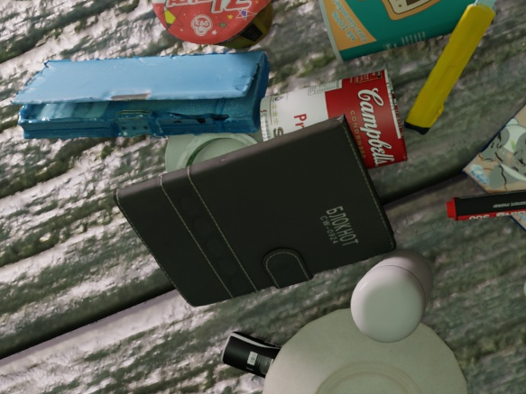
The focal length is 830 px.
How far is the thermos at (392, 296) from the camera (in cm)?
66.3
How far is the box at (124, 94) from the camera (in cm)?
77.9
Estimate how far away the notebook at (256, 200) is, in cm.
73.5
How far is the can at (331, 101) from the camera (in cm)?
75.2
